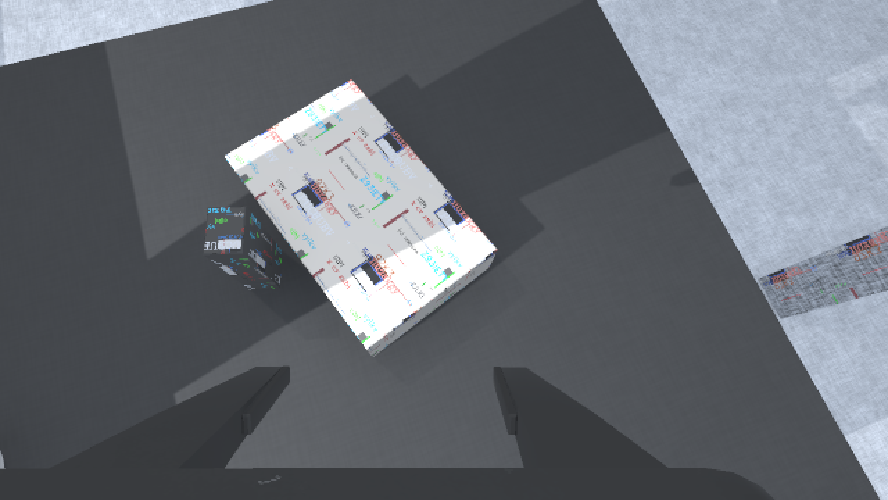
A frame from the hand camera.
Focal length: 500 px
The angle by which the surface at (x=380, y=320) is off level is 0 deg.
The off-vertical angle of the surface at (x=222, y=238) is 90 deg.
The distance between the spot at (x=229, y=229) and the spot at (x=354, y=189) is 9 centimeters.
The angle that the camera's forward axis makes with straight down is 19 deg.
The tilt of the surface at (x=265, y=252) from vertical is 0 deg.
